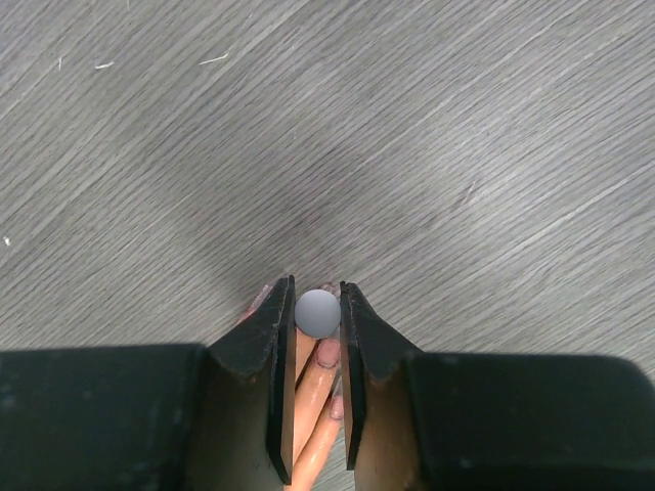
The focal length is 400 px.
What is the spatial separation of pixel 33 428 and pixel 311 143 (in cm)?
14.9

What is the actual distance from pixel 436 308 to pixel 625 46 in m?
0.126

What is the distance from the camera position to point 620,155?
159 mm

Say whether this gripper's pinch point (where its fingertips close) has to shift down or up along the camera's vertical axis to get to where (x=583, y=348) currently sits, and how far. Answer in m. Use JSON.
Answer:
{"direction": "down", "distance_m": 0.028}

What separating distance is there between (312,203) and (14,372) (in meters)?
0.143

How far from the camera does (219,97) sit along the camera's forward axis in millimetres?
166

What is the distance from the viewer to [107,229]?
0.596 feet

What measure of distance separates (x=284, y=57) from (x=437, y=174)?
7.8 centimetres

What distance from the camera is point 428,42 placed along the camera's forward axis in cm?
15.6

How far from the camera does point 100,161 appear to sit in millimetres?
175

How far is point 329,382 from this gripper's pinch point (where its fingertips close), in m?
0.051

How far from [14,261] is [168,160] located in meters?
0.093

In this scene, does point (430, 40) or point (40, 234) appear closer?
point (430, 40)

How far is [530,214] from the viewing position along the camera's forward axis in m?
0.167

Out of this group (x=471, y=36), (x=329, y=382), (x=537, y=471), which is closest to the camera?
(x=537, y=471)

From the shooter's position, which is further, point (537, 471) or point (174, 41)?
point (174, 41)

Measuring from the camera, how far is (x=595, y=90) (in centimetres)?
15.5

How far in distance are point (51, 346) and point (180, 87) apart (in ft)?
0.465

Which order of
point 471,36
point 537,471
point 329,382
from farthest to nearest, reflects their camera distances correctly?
point 329,382
point 471,36
point 537,471

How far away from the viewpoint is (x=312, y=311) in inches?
5.02

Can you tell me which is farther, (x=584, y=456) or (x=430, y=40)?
(x=430, y=40)

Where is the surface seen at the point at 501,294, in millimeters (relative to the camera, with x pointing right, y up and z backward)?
(76, -21, -175)

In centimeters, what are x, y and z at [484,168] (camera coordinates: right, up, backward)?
(6.4, 3.2, -16.4)

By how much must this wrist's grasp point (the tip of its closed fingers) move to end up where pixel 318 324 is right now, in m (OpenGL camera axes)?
(0.000, -0.007, 0.022)

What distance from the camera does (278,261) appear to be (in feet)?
0.587

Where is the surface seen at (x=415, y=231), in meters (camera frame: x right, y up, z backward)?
(0.037, 0.006, -0.172)

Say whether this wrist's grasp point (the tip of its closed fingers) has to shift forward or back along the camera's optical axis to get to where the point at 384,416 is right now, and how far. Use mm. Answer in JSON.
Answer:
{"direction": "back", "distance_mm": 100}
